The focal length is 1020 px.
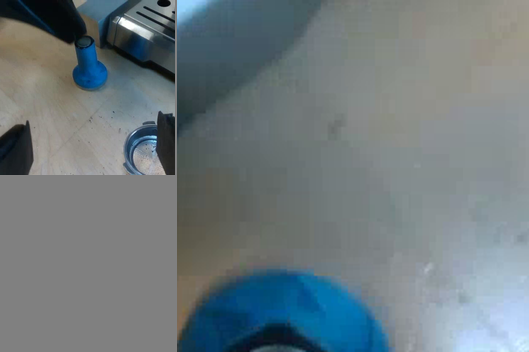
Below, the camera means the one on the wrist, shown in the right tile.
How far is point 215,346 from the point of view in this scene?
0.762 feet

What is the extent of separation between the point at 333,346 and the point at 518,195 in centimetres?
5.7

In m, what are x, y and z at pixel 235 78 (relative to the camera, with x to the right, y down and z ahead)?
(-0.027, -0.023, 0.240)

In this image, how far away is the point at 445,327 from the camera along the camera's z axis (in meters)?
0.237

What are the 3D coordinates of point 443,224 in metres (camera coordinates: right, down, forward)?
(0.021, 0.011, 0.242)

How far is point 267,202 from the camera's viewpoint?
0.241 meters

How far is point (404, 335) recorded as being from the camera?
0.775 ft

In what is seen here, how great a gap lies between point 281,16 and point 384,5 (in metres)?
0.032

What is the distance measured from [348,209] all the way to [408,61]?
0.039 metres

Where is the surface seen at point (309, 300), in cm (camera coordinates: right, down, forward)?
(-1.0, 2.9, 23.4)

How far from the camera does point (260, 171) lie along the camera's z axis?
0.795 feet

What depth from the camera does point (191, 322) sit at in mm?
234

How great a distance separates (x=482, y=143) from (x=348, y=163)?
3.2cm

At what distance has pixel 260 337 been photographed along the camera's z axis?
0.232 metres

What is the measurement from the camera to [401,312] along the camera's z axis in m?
0.237

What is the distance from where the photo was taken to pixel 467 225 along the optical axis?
0.796 ft

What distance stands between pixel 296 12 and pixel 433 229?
60 mm
